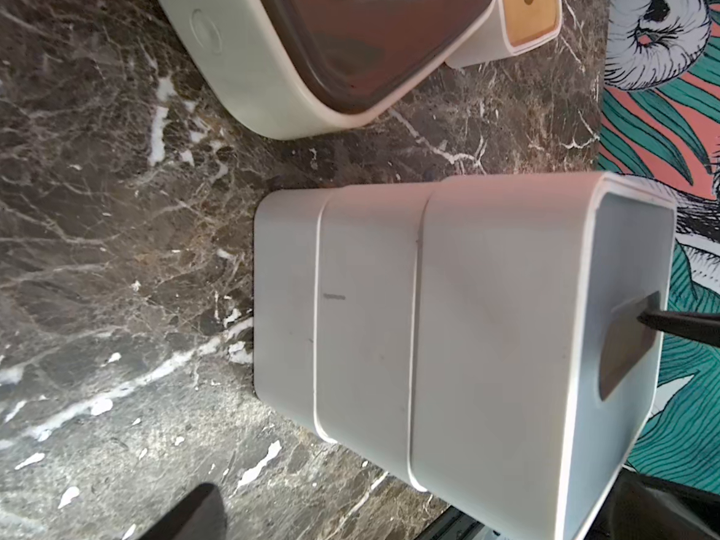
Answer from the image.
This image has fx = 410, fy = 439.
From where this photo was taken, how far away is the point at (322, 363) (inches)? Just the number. 7.9
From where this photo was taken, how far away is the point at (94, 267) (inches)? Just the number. 7.7
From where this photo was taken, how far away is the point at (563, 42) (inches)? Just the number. 20.1
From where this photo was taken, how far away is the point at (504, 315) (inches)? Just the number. 5.1
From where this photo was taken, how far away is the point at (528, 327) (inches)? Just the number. 4.8
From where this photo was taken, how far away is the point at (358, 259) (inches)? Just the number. 7.1
